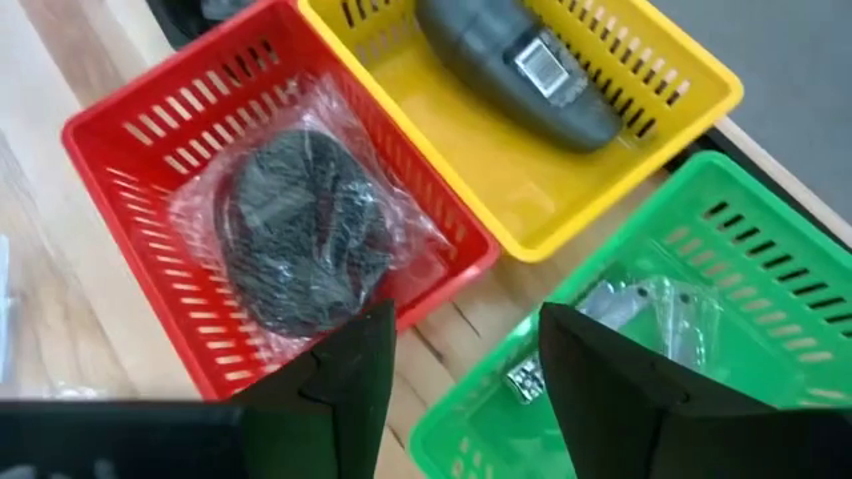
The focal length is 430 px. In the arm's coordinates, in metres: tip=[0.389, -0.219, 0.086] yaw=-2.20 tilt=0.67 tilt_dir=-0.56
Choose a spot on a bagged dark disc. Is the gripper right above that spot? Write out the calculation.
Bagged dark disc: at (300, 232)
Where the gripper would land: (464, 343)
Gap right in the picture ≈ -0.070 m
Gap up in the picture ≈ 0.045 m
Picture right, in the arm's axes = (cos(yaw), sin(yaw)) = (cos(-2.20), sin(-2.20)) = (-0.589, -0.808)
Picture up, in the arm's axes = (-sin(yaw), cos(yaw)) = (0.808, -0.589)
Move = gap right × picture right + gap up × picture up = -0.070 × (-0.589, -0.808) + 0.045 × (0.808, -0.589) = (0.078, 0.030) m
Target = tip + move = (0.389, -0.219) + (0.078, 0.030) = (0.467, -0.189) m
Length of the move = √(0.078² + 0.030²) = 0.084 m
Lined up (within 0.02 m)? 0.084 ≥ 0.02, so no
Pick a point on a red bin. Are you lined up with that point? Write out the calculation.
Red bin: at (161, 148)
Where the gripper would land: (464, 343)
Gap right in the picture ≈ -0.143 m
Gap up in the picture ≈ 0.089 m
Picture right, in the arm's axes = (cos(yaw), sin(yaw)) = (cos(-2.20), sin(-2.20)) = (-0.589, -0.808)
Picture up, in the arm's axes = (-sin(yaw), cos(yaw)) = (0.808, -0.589)
Move = gap right × picture right + gap up × picture up = -0.143 × (-0.589, -0.808) + 0.089 × (0.808, -0.589) = (0.156, 0.063) m
Target = tip + move = (0.389, -0.219) + (0.156, 0.063) = (0.545, -0.156) m
Length of the move = √(0.156² + 0.063²) = 0.168 m
Lined up (within 0.02 m)? 0.168 ≥ 0.02, so no
